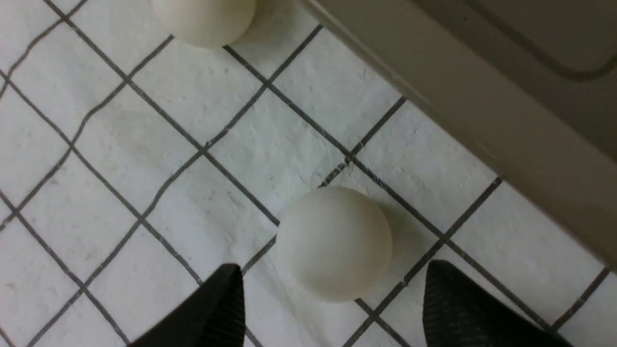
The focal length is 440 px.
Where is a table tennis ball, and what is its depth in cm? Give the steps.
Location: (335, 237)
Edges: (334, 187), (334, 300)
Span in the image = 300 - 187 = 113 px
Actual span ≈ 4.0 cm
Depth = focal length × actual span / span in the image = 440 × 4.0 / 113 = 15.6 cm
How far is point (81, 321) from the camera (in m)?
0.188
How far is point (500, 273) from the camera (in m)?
0.164
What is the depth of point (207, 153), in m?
0.192
